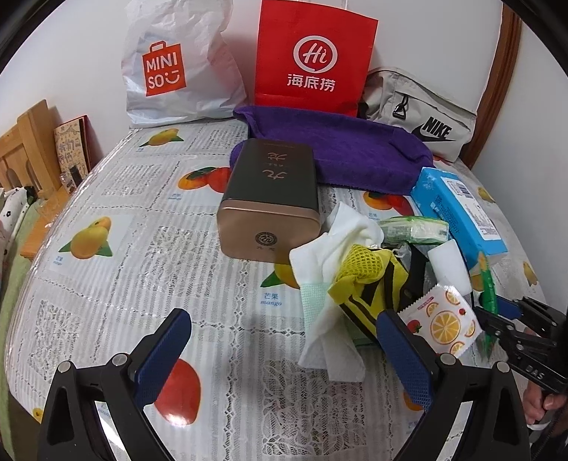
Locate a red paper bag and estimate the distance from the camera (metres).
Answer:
[314,55], 0.348 metres

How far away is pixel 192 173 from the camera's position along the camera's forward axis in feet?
0.93

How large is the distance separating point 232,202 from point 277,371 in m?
0.13

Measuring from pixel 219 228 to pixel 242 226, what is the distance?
0.065ft

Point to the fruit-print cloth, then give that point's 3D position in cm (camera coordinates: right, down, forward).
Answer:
[120, 286], at (-15.1, 4.8, 16.7)

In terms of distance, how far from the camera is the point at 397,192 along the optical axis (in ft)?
1.01

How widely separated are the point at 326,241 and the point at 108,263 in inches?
8.33

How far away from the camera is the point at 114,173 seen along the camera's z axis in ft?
0.90

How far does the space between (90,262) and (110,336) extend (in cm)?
9.0

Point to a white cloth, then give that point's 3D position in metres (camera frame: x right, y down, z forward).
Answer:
(333, 256), at (0.038, 0.020, 0.172)

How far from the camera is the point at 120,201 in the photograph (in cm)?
23.7

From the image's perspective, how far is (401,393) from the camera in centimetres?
13.5

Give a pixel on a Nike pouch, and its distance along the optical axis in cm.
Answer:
(418,115), 40.9 cm

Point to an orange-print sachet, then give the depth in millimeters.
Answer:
(443, 319), 135 millimeters

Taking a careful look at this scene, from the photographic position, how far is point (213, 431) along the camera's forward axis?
0.348ft

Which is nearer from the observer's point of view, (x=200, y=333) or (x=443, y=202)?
(x=200, y=333)

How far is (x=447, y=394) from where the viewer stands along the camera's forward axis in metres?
0.04

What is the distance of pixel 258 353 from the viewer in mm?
151

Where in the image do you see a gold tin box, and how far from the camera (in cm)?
(273, 200), 17.3 cm

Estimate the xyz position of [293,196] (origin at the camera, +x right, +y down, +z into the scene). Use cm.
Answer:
(0.8, -2.6, 17.8)

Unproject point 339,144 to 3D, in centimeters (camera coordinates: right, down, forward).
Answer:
(10.0, -15.7, 38.7)

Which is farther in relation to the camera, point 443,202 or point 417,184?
point 417,184
